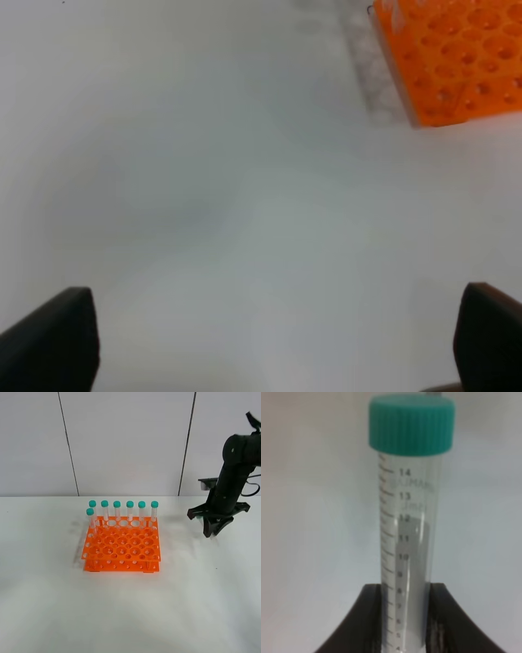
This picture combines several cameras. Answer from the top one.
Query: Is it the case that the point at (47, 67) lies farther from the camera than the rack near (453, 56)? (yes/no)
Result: Yes
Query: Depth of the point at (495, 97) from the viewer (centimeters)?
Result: About 41.1 cm from the camera.
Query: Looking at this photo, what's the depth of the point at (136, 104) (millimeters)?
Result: Maybe 443 mm.
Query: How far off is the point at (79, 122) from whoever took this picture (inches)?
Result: That's 17.1 in.
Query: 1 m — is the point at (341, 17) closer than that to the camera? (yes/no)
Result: Yes
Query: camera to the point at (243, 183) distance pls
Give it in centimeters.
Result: I'd say 40.2 cm.
